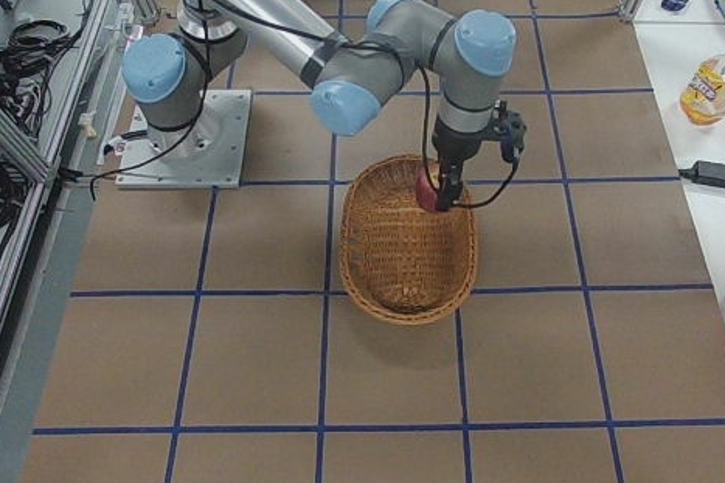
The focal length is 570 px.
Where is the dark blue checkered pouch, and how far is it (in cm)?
(674, 0), 151.8 cm
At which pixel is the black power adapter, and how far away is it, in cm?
(708, 173), 125.8 cm
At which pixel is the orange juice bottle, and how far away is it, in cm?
(718, 83), 125.0 cm
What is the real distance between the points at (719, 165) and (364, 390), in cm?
91.8
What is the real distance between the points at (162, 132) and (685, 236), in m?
1.05
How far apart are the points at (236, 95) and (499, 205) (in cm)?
62.6
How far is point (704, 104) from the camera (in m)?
1.32
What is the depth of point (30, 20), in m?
2.32
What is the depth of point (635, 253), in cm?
109.0
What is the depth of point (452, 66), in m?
0.69
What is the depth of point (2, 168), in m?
1.93
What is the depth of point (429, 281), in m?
1.05
